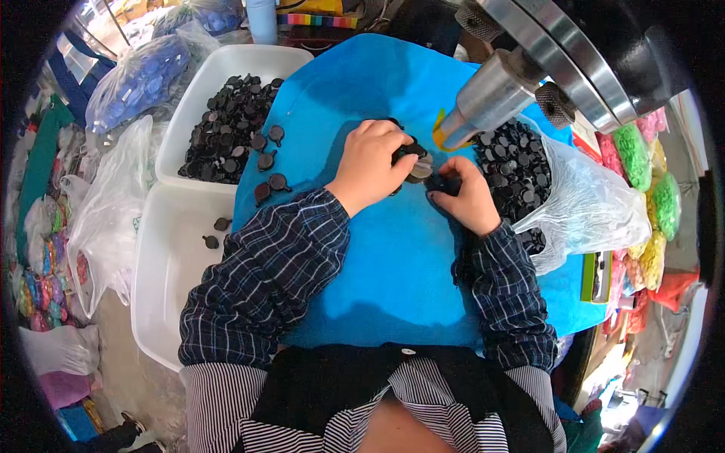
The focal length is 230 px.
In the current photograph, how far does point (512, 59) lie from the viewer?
0.104 meters

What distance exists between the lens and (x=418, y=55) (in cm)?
30.2

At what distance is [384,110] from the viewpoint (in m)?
0.338

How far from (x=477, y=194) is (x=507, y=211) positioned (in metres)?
0.111

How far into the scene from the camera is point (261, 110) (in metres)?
0.398

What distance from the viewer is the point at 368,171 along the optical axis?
257 millimetres

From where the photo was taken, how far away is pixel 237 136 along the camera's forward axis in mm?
363

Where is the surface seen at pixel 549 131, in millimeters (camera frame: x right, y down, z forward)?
(492, -255, 413)

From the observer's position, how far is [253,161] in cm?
31.2

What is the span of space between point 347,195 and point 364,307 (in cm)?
14.8

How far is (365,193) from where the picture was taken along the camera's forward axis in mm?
263

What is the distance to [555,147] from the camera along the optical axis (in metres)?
0.311

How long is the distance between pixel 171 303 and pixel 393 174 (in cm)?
49.8

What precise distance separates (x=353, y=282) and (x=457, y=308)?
16.4cm

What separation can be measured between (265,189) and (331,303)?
0.181 metres

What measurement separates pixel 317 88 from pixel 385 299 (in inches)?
13.46

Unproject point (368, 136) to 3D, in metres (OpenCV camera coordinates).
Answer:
(0.010, -0.115, 0.273)

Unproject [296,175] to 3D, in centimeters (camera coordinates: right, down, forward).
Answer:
(-9.2, -7.7, 32.0)
